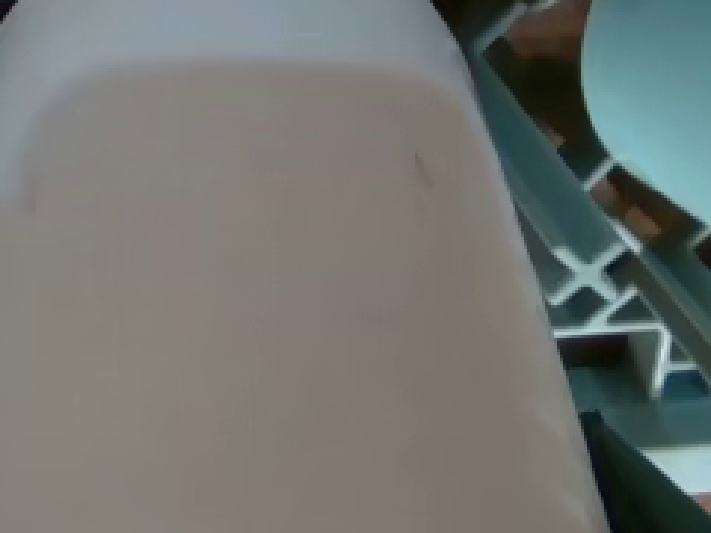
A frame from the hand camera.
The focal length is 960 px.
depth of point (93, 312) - 6.9 centimeters
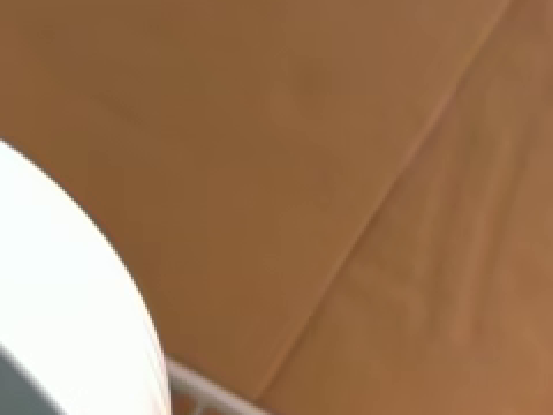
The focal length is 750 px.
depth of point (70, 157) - 56.1 centimeters
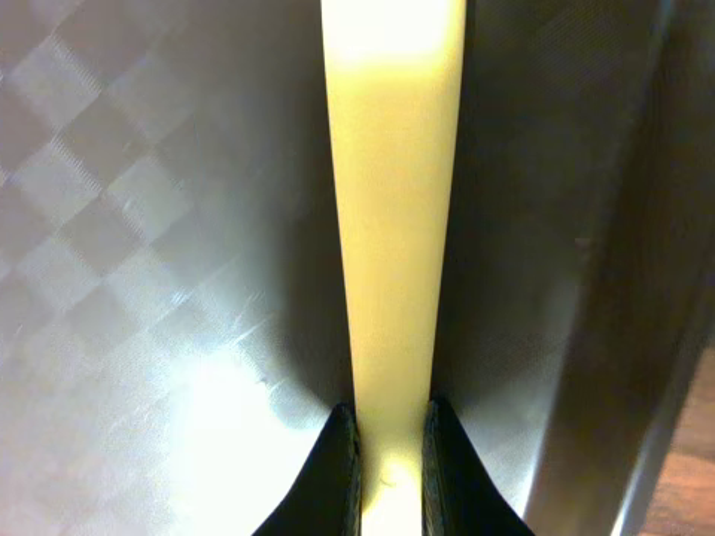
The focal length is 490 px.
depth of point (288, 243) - 9.2 centimeters
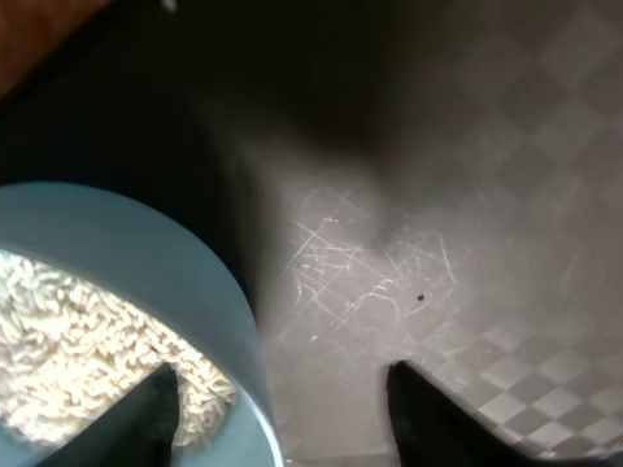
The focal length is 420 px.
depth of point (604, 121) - 9.9 centimeters
